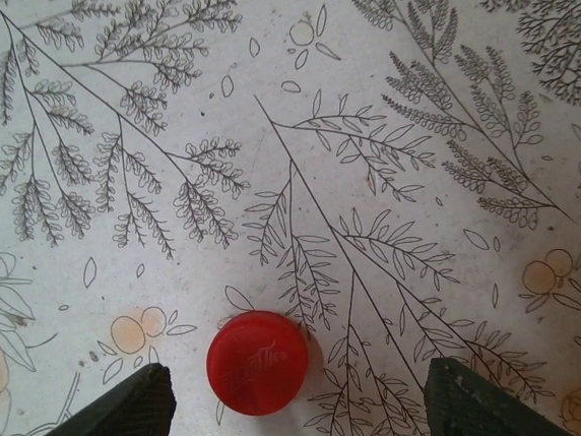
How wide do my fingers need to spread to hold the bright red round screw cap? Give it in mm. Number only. 30
